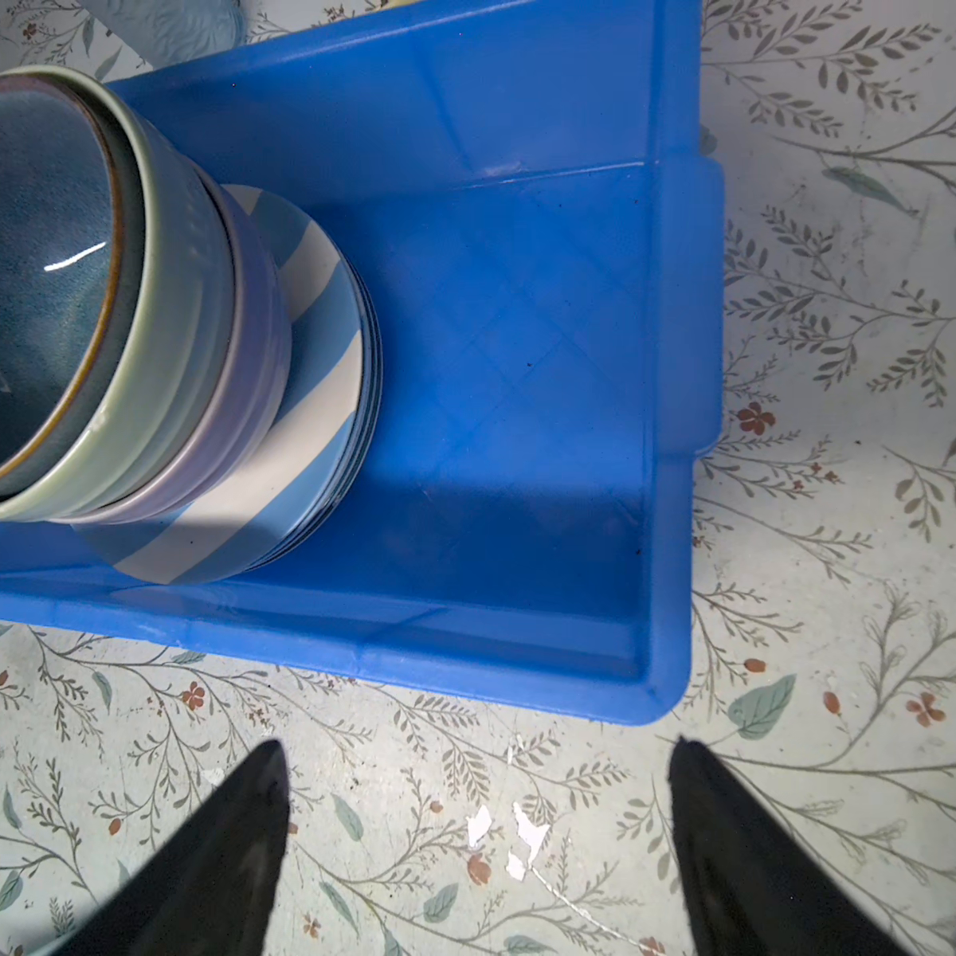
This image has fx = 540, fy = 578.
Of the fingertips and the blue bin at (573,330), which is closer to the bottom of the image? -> the fingertips
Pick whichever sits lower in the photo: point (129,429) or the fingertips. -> the fingertips
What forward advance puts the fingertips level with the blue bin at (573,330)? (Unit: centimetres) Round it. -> 21 cm
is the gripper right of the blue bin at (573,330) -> no
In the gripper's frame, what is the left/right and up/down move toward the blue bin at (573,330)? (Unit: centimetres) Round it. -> 5 cm right, then 2 cm up
